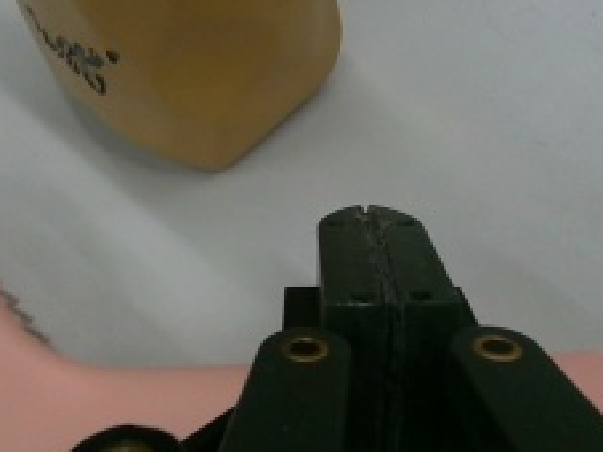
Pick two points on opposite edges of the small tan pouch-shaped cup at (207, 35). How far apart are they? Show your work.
Real size: about 7.1 cm
Edge pixels: (35, 35), (338, 35)
Size in the image = 338 - 35 = 303 px
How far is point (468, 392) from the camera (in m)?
0.064
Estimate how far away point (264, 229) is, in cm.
14.3
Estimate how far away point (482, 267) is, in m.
0.138
